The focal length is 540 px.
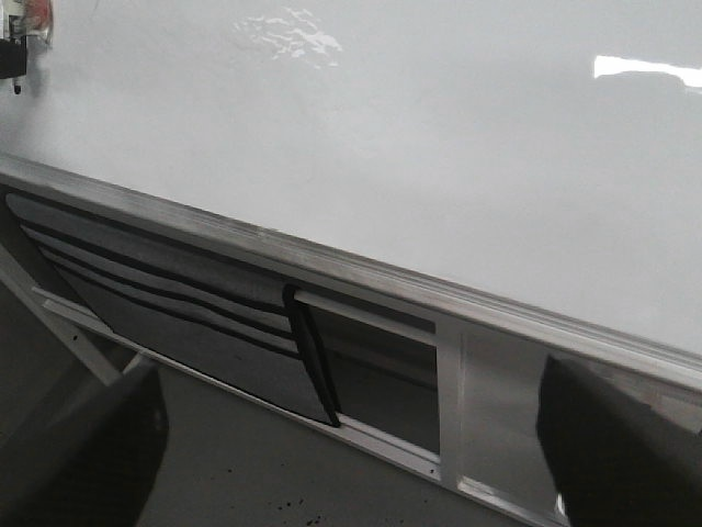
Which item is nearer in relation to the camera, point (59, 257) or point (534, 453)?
point (534, 453)

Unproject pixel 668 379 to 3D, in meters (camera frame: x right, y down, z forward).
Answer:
(0.157, 0.064, 0.272)

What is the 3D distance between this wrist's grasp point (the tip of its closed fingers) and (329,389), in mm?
509

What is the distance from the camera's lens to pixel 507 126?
272 mm

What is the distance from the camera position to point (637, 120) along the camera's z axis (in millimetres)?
246

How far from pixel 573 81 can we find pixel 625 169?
0.157 feet

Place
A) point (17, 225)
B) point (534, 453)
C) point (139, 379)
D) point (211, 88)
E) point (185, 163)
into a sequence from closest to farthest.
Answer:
point (139, 379) → point (211, 88) → point (185, 163) → point (534, 453) → point (17, 225)

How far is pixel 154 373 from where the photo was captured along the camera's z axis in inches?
4.11

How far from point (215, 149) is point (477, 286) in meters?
0.20

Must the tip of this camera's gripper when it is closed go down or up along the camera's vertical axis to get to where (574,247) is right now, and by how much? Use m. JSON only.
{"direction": "up", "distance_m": 0.034}

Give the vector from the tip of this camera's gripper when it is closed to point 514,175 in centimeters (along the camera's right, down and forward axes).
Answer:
(8.2, -7.1, 16.1)

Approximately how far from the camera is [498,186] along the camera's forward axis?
284 mm

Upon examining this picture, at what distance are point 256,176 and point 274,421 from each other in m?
0.94

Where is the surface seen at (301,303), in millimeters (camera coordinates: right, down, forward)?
(-49, 47, 487)

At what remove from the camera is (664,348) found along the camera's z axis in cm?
27.1

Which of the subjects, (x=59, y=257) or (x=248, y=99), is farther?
(x=59, y=257)

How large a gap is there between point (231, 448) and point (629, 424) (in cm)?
118.5

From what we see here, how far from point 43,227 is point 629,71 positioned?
0.62m

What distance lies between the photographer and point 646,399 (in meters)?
0.37

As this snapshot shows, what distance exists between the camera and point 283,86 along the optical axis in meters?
0.33

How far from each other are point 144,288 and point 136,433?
1.790 feet

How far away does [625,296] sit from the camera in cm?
27.2

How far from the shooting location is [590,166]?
0.855 feet

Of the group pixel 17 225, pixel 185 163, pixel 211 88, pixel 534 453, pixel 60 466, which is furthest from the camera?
pixel 17 225

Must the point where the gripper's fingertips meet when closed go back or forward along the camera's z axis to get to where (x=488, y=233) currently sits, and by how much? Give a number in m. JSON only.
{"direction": "forward", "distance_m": 0.177}

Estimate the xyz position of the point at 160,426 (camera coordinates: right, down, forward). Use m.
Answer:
(-0.038, 0.034, 0.105)

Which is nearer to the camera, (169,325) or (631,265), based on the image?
(631,265)
